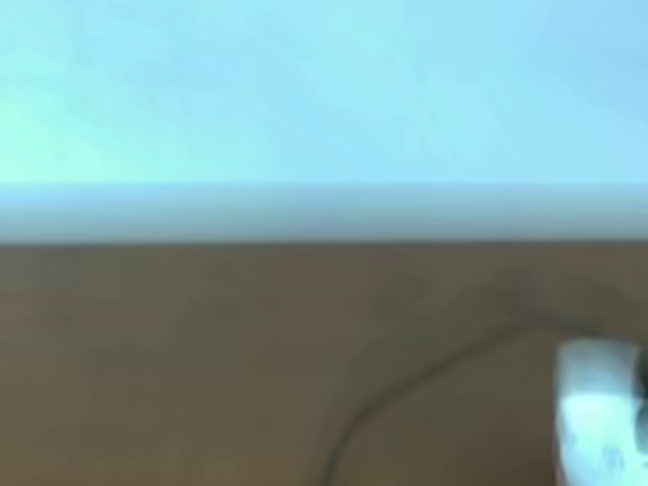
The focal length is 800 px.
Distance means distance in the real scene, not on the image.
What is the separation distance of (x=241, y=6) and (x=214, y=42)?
3.4 cm

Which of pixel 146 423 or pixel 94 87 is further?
pixel 94 87

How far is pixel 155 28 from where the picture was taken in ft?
1.917

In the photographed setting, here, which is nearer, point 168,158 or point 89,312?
point 89,312

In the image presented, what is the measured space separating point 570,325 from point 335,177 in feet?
0.710

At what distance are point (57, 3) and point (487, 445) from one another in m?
0.418

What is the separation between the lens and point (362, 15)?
1.865 feet

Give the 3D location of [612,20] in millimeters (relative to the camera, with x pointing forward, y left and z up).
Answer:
(558, -204, 156)

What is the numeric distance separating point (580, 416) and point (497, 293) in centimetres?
16.4

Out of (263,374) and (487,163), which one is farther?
(487,163)

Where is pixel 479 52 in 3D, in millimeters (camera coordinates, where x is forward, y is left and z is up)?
(576, -113, 136)

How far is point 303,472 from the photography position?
1.496 ft

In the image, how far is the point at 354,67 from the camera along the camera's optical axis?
0.590m

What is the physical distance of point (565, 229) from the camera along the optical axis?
25.61 inches

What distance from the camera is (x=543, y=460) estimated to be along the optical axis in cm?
45.4

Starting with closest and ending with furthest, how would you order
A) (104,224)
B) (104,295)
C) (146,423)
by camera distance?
(146,423), (104,295), (104,224)

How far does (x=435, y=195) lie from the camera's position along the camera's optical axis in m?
0.641

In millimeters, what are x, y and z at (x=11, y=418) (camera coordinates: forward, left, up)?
(507, 194, -110)

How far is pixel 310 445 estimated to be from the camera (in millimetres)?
474

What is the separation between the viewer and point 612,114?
1.952 feet

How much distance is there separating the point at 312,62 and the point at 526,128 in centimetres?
16.8

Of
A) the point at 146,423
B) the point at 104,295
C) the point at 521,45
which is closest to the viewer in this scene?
the point at 146,423

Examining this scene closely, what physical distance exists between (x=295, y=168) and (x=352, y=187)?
47mm
